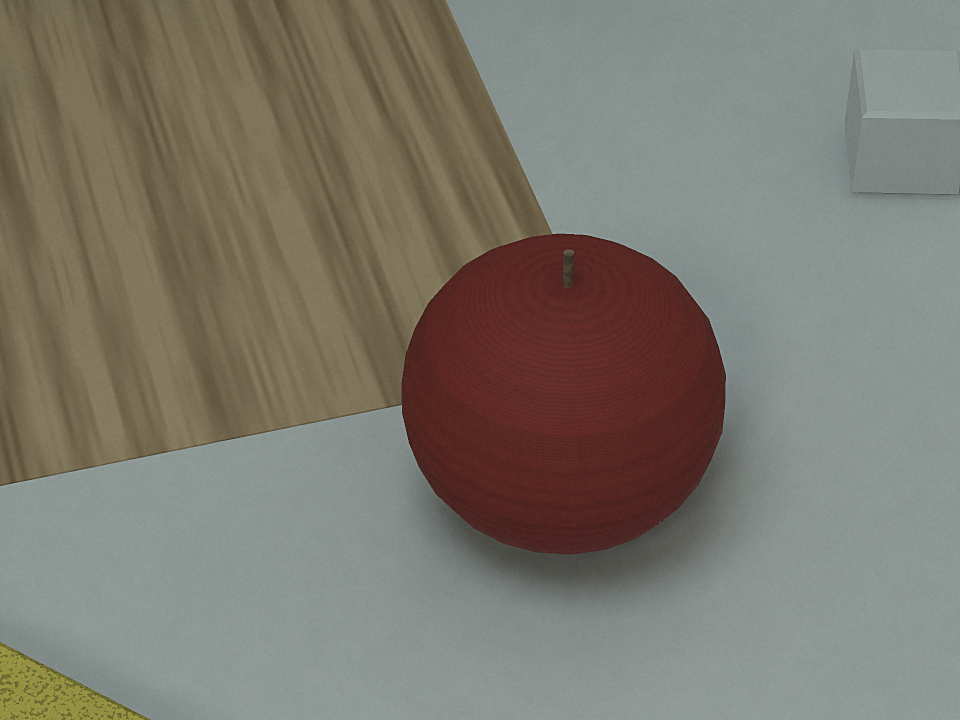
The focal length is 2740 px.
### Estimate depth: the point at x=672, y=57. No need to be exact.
83 cm

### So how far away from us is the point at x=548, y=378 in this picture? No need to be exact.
64 cm

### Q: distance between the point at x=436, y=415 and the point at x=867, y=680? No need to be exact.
12 cm

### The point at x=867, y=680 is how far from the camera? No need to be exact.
66 cm

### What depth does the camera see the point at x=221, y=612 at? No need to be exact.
68 cm

